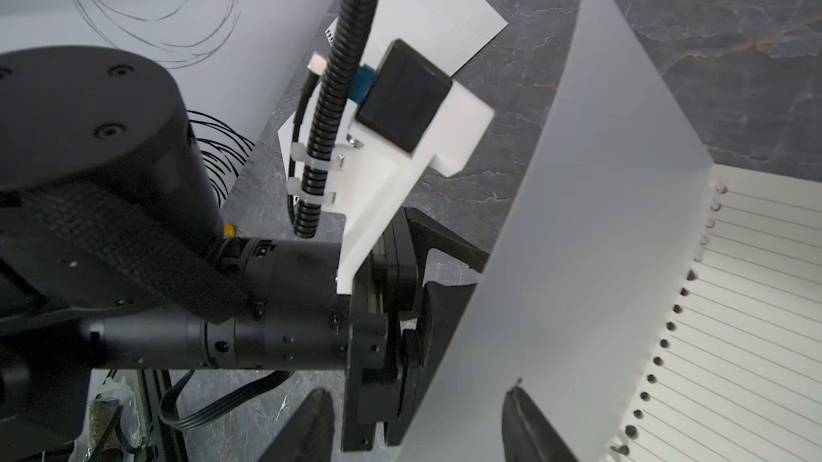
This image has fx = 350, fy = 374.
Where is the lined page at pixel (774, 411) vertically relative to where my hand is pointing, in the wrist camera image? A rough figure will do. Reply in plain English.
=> You need 6 centimetres down.
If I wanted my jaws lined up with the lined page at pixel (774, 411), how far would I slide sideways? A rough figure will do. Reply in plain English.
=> Maybe 17 centimetres right.
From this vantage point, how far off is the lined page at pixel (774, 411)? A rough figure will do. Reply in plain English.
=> Roughly 16 centimetres.
